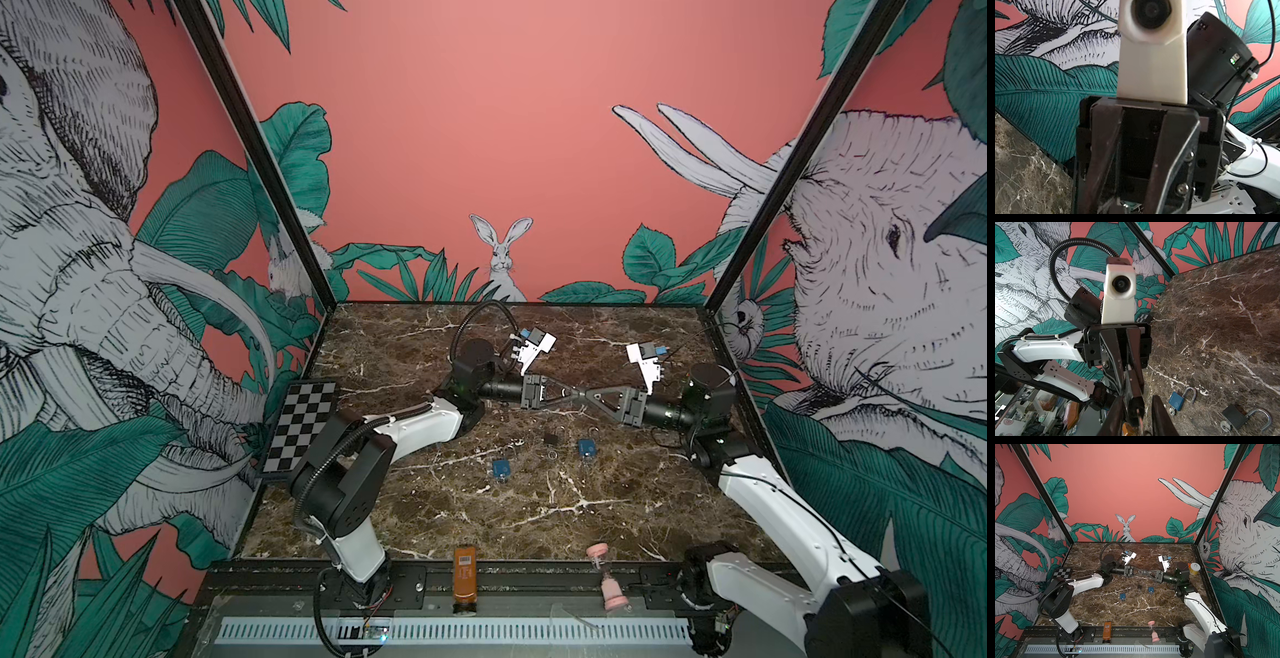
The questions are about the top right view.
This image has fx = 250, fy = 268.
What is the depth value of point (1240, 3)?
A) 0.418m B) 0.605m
B) 0.605m

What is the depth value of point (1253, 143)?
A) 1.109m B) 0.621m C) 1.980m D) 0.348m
D) 0.348m

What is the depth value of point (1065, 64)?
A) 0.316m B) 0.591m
B) 0.591m

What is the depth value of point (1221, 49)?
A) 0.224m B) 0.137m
A) 0.224m

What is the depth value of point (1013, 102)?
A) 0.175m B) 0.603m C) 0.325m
B) 0.603m

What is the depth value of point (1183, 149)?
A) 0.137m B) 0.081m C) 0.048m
A) 0.137m

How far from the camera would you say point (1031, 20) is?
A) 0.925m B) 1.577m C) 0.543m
C) 0.543m

